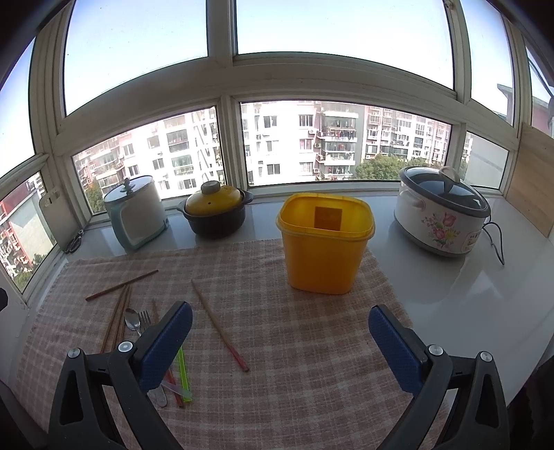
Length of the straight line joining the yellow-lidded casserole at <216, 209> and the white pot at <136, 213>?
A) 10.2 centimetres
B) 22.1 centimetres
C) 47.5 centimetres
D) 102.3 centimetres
B) 22.1 centimetres
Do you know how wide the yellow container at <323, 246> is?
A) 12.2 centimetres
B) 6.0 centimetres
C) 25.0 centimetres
A) 12.2 centimetres
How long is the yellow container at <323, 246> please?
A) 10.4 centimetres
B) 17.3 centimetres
B) 17.3 centimetres
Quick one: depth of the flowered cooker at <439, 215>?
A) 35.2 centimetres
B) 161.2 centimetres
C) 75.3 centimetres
A) 35.2 centimetres
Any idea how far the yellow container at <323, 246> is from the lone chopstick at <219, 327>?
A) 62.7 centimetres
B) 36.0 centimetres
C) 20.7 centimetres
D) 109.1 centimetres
C) 20.7 centimetres
